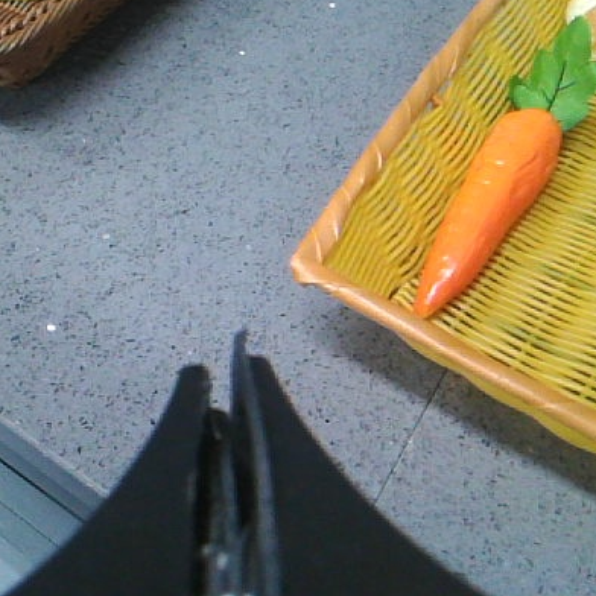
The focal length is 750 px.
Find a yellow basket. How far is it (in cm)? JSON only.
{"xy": [576, 327], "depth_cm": 36.1}
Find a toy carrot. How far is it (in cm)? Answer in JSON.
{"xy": [513, 164], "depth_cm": 38.5}
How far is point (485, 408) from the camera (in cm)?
34.5
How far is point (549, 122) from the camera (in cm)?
39.9
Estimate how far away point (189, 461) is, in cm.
8.4
